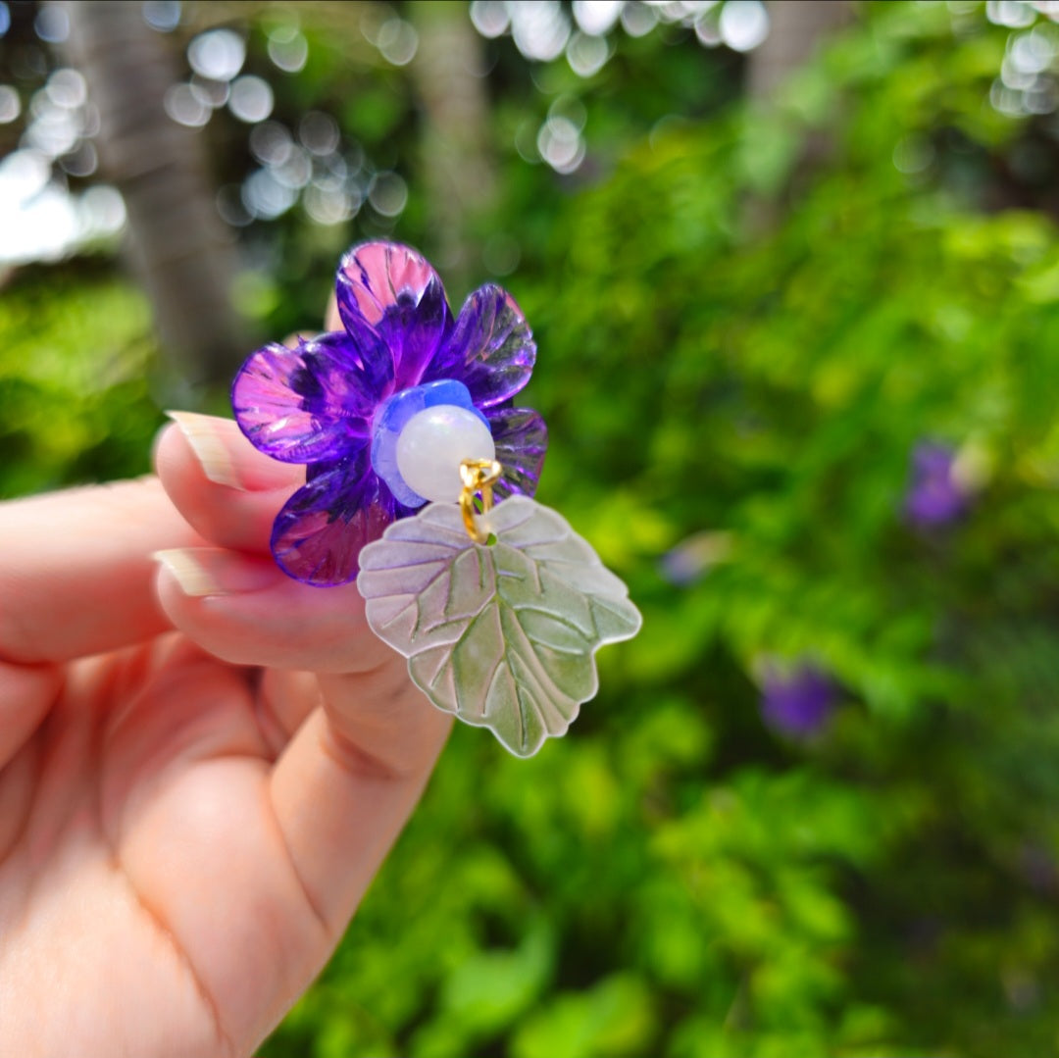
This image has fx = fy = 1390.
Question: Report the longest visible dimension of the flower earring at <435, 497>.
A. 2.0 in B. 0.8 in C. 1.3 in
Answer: A

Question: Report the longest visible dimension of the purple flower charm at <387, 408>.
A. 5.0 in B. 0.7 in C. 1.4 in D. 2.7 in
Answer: C

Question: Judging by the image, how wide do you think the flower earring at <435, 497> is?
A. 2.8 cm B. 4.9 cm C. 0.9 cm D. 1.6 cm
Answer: A

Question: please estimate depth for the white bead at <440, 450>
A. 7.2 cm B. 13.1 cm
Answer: B

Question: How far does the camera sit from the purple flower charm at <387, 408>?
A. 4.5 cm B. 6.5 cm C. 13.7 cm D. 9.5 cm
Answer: C

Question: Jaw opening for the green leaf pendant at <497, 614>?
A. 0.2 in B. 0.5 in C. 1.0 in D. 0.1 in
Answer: C

